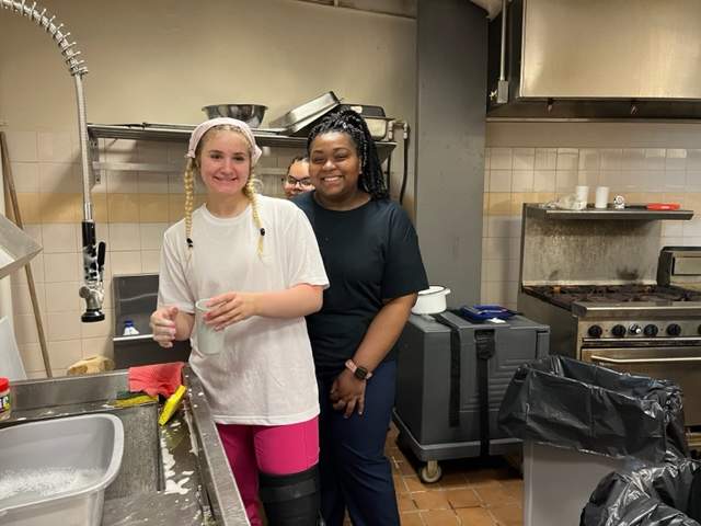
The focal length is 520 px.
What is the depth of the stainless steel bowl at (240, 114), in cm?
247.9
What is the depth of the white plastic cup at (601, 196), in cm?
286.7
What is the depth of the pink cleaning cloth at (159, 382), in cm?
121.7
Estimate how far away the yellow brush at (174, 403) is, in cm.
110.4
